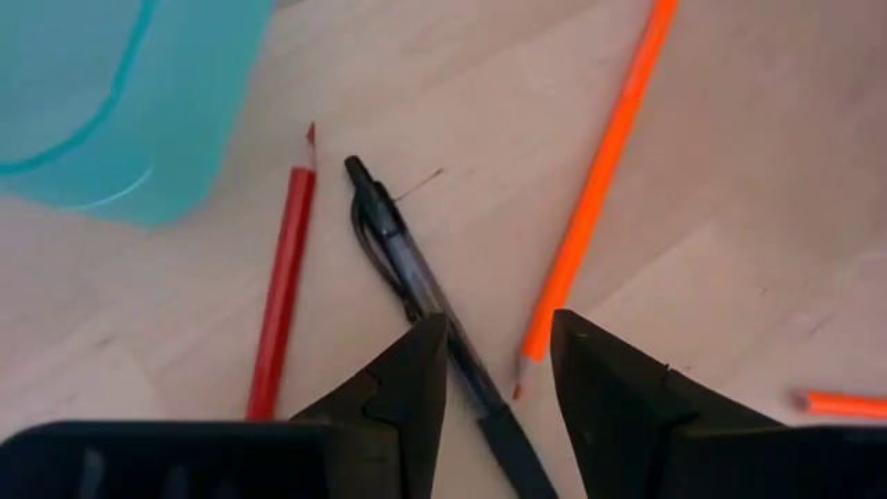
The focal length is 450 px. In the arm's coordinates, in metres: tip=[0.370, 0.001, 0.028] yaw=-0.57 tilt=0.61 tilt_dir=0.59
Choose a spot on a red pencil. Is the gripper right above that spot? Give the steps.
Red pencil: pixel (282, 290)
Spot straight below the gripper: (452, 336)
Offset right in the image ≈ -0.051 m
Offset up in the image ≈ 0.013 m
Image right, in the arm's axes = (cos(yaw), sin(yaw)) = (cos(-0.57), sin(-0.57)) = (0.842, -0.540)
Image up, in the arm's axes = (-sin(yaw), cos(yaw)) = (0.540, 0.842)
Move = offset right · image right + offset up · image up = -0.051 · (0.842, -0.540) + 0.013 · (0.540, 0.842) = (-0.036, 0.038) m
New position = tip + move = (0.370, 0.001) + (-0.036, 0.038) = (0.334, 0.039) m
Length of the move = √((-0.036)² + 0.038²) = 0.052 m
Lined up (within 0.02 m)? 0.052 ≥ 0.02, so no
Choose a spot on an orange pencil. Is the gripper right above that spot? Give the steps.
Orange pencil: pixel (599, 187)
Spot straight below the gripper: (452, 336)
Offset right in the image ≈ 0.053 m
Offset up in the image ≈ 0.051 m
Image right, in the arm's axes = (cos(yaw), sin(yaw)) = (cos(-0.57), sin(-0.57)) = (0.842, -0.540)
Image up, in the arm's axes = (-sin(yaw), cos(yaw)) = (0.540, 0.842)
Move = offset right · image right + offset up · image up = 0.053 · (0.842, -0.540) + 0.051 · (0.540, 0.842) = (0.072, 0.014) m
New position = tip + move = (0.370, 0.001) + (0.072, 0.014) = (0.442, 0.015) m
Length of the move = √(0.072² + 0.014²) = 0.073 m
Lined up (within 0.02 m)? 0.073 ≥ 0.02, so no
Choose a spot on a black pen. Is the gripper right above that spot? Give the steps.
Black pen: pixel (409, 270)
Spot straight below the gripper: (452, 336)
Offset right in the image ≈ -0.014 m
Offset up in the image ≈ 0.020 m
Image right, in the arm's axes = (cos(yaw), sin(yaw)) = (cos(-0.57), sin(-0.57)) = (0.842, -0.540)
Image up, in the arm's axes = (-sin(yaw), cos(yaw)) = (0.540, 0.842)
Move = offset right · image right + offset up · image up = -0.014 · (0.842, -0.540) + 0.020 · (0.540, 0.842) = (-0.001, 0.024) m
New position = tip + move = (0.370, 0.001) + (-0.001, 0.024) = (0.369, 0.025) m
Length of the move = √((-0.001)² + 0.024²) = 0.024 m
Lined up (within 0.02 m)? 0.024 ≥ 0.02, so no
